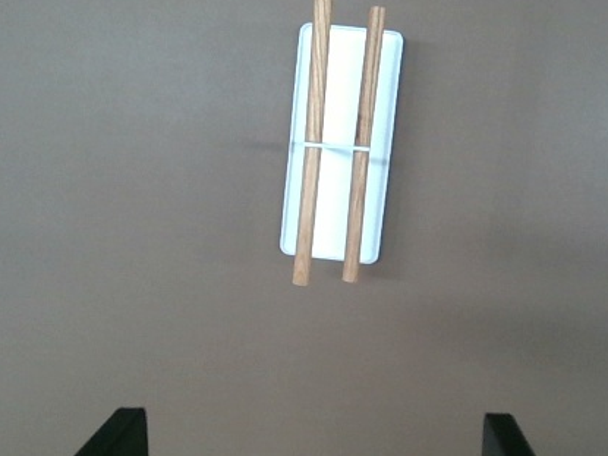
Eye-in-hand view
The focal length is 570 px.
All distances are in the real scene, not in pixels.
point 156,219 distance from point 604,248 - 484 millimeters
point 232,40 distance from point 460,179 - 279 millimeters
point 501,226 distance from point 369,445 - 287 millimeters
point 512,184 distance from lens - 582 millimeters
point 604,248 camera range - 578 millimeters
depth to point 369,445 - 639 millimeters
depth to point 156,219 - 634 millimeters
